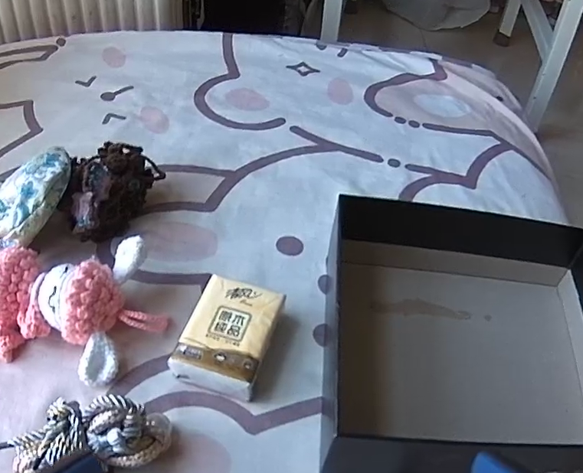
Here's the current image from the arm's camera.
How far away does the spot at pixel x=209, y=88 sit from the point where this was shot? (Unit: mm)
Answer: 595
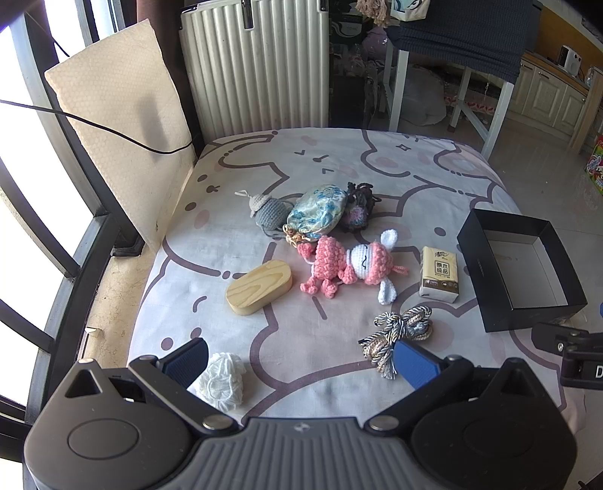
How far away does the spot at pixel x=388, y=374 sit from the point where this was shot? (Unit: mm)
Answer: 296
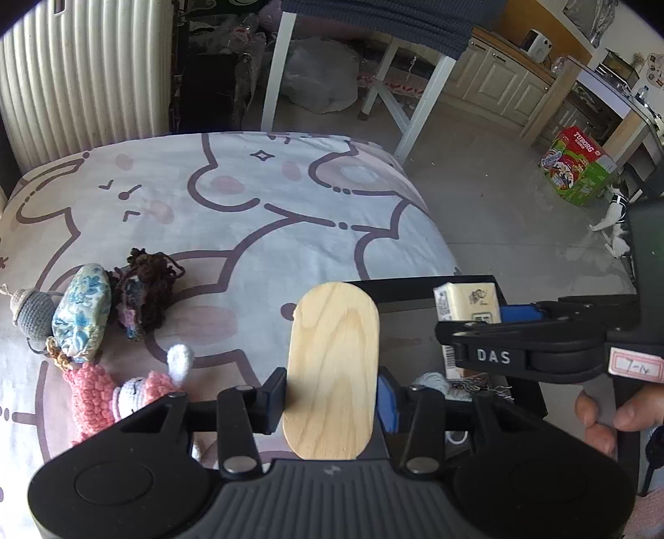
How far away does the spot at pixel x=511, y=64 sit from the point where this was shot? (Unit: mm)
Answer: 1134
